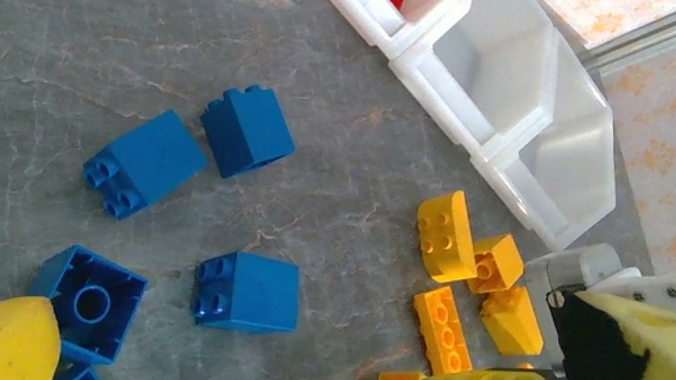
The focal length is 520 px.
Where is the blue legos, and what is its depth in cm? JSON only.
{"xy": [246, 287], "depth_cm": 23.9}
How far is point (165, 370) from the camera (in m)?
0.233
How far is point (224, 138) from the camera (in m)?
0.281
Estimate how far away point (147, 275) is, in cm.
24.2
